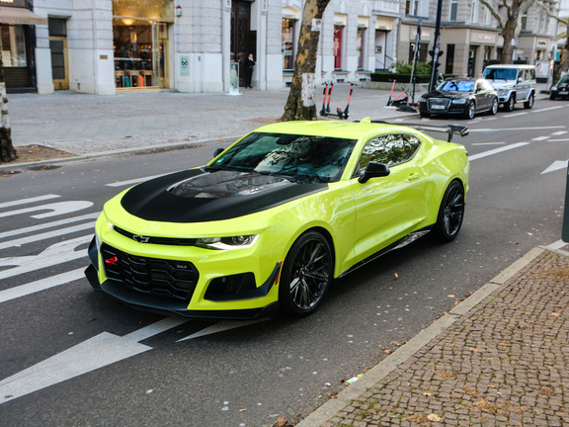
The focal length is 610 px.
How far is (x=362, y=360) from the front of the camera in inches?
173

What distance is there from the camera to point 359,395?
370cm

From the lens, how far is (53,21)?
2637 cm

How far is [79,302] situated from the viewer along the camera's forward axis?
5.36 m

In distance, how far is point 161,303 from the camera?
4.52 meters

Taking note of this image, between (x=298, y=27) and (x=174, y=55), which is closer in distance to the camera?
(x=174, y=55)

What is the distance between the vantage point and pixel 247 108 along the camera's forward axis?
24424 mm

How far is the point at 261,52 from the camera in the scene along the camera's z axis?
34.0 metres

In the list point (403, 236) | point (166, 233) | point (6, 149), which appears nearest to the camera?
point (166, 233)

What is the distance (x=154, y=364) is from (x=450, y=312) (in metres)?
2.42

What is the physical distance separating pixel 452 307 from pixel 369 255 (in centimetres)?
95

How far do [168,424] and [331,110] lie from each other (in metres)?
22.0

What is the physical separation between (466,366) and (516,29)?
4031cm

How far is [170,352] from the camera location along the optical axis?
4.46m

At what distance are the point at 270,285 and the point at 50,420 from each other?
1.76 meters

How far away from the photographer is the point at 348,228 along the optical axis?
5416mm

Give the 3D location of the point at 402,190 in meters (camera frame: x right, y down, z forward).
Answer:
(1.21, -0.24, 6.28)

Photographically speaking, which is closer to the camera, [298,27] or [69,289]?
[69,289]

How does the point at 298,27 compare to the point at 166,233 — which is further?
the point at 298,27

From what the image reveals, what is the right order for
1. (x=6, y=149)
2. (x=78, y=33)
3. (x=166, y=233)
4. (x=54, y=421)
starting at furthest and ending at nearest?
(x=78, y=33), (x=6, y=149), (x=166, y=233), (x=54, y=421)

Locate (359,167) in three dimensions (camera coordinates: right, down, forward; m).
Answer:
(0.71, -0.44, 5.78)

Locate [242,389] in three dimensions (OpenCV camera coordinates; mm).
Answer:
(-274, 1150, 3970)

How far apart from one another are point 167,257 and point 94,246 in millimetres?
1142
